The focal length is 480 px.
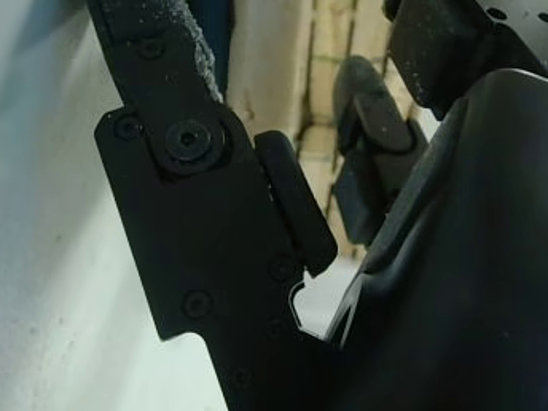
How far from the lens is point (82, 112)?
0.115 m

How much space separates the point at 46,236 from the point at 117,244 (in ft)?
0.124

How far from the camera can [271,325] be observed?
0.074 metres

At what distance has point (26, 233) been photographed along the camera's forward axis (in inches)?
3.98

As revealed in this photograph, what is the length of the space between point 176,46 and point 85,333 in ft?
0.280

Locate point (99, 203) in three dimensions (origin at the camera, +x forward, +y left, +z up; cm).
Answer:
(13.1, 4.4, 0.1)

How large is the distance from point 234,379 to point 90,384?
85mm

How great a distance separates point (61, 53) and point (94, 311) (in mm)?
70

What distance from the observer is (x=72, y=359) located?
13.0 cm

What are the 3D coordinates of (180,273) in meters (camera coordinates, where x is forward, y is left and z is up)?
(0.076, 0.014, -0.010)

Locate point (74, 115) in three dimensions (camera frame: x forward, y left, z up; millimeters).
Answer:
(112, 43, 20)

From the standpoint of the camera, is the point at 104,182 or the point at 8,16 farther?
the point at 104,182

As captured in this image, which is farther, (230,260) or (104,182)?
(104,182)

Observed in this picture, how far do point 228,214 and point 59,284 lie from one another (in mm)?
59

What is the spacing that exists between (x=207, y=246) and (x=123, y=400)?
0.116m

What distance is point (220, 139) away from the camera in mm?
80

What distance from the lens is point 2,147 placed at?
0.292 feet

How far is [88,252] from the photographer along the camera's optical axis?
12.9cm

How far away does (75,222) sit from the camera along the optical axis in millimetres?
120

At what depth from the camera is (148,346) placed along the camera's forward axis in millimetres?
190
